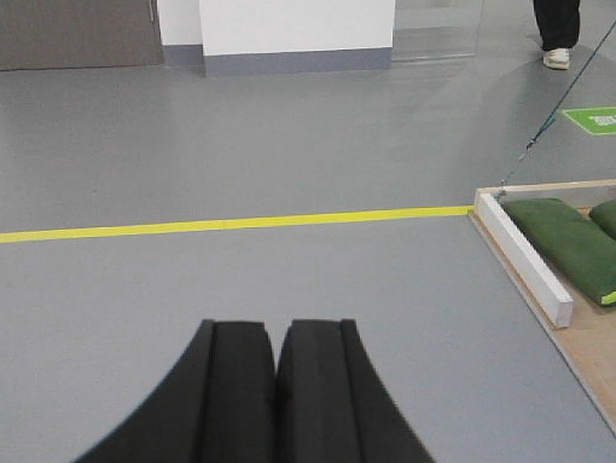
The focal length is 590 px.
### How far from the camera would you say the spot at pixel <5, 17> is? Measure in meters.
About 3.009 m from the camera.

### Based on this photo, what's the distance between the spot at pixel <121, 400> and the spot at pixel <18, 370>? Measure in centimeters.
~27.2 cm

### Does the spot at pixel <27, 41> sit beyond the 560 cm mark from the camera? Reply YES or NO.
NO.

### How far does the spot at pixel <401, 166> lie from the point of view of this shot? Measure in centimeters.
The camera is 215.1 cm from the spot at pixel <401, 166>.

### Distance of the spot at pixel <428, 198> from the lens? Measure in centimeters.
The camera is 195.3 cm from the spot at pixel <428, 198>.

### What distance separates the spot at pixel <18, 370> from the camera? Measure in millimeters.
It's roughly 1332 mm from the lens.

